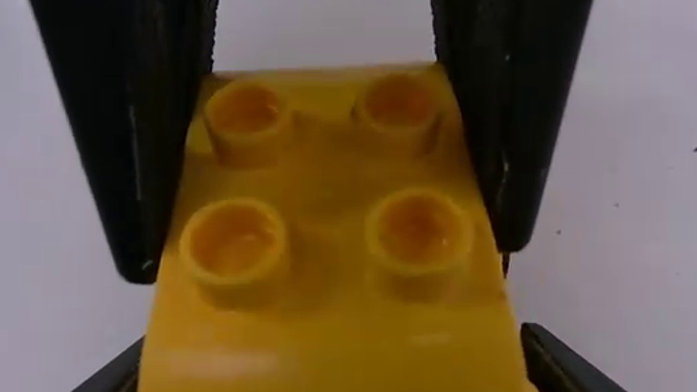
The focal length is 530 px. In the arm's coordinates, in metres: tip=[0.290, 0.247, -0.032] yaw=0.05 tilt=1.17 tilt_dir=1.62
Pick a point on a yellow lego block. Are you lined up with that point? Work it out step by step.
Yellow lego block: pixel (332, 339)
Where the gripper would land if lowered straight down: (348, 357)
Offset right in the picture ~ -0.001 m
Offset up in the picture ~ -0.010 m, ignoring height (the point only appears above the landing spot because of the viewpoint)
Picture right, in the arm's axes = (cos(yaw), sin(yaw)) = (cos(0.05), sin(0.05)) = (0.999, 0.050)
Picture up, in the arm's axes = (-sin(yaw), cos(yaw)) = (-0.050, 0.999)
Move = offset right * picture right + offset up * picture up = -0.001 * (0.999, 0.050) + (-0.010) * (-0.050, 0.999) = (0.000, -0.010) m
New position = tip + move = (0.290, 0.247) + (0.000, -0.010) = (0.290, 0.237) m
Length of the move = sqrt(0.000**2 + (-0.010)**2) = 0.010 m
Lined up (within 0.02 m)? 0.010 < 0.02, so yes
